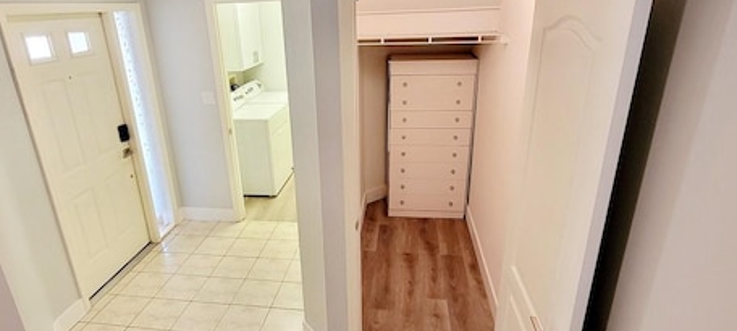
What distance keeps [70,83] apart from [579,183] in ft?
9.48

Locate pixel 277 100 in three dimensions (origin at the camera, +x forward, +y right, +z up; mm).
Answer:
(4862, -1089, 761)

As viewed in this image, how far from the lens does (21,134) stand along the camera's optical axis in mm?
2143

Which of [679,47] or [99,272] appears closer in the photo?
[679,47]

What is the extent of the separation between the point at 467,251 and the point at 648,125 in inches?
101

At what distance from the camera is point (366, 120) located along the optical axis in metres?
4.11

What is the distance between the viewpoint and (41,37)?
231cm

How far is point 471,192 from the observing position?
3.94 m

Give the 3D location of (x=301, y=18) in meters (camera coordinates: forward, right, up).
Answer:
(1.75, -0.29, 0.62)

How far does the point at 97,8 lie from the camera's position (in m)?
2.62

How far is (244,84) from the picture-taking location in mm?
4962

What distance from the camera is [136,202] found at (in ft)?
10.8

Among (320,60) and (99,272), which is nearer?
(320,60)

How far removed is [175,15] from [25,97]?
1.37 meters

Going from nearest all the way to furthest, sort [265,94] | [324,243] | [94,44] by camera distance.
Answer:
1. [324,243]
2. [94,44]
3. [265,94]

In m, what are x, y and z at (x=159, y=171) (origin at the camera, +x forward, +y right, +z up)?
(3.57, -1.87, -0.06)

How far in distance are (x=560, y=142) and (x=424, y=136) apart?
8.05ft

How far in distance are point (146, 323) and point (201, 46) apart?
209 centimetres

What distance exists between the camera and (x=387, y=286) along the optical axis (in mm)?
3066

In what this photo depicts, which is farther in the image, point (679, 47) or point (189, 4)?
point (189, 4)

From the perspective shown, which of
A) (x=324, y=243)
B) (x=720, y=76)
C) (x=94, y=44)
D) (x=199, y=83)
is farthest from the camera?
(x=199, y=83)

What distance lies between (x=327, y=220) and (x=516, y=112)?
128 cm

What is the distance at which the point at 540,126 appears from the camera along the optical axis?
1.55 m
